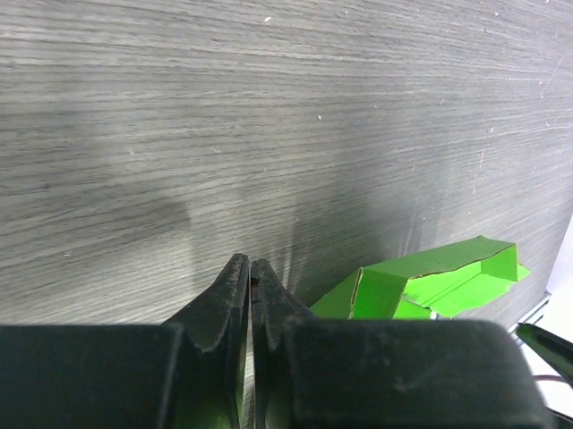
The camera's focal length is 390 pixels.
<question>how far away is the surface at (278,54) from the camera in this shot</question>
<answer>~0.166 m</answer>
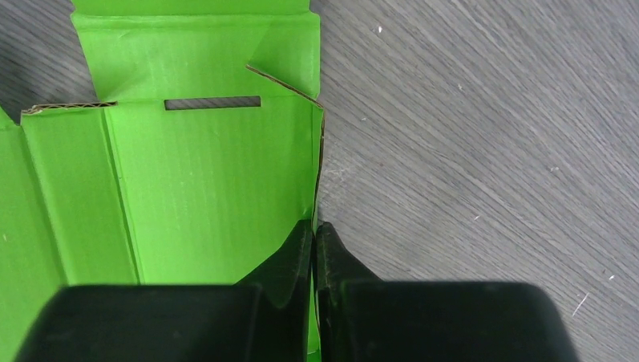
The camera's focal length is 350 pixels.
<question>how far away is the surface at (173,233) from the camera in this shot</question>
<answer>~0.141 m</answer>
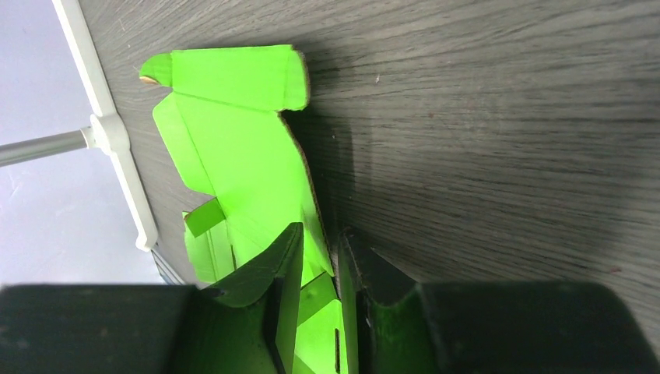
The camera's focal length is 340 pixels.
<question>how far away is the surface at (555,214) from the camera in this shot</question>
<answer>~0.082 m</answer>
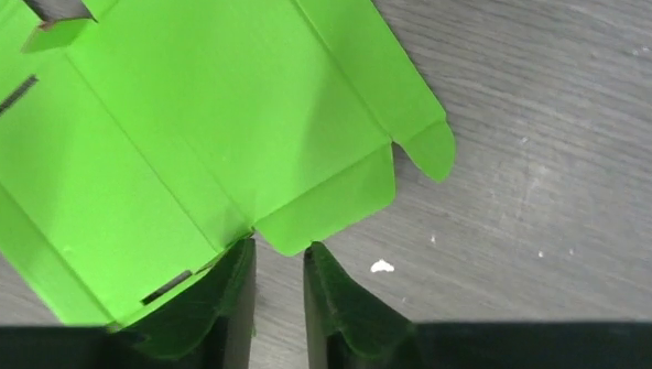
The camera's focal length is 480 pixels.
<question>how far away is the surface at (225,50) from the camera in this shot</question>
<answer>~0.204 m</answer>
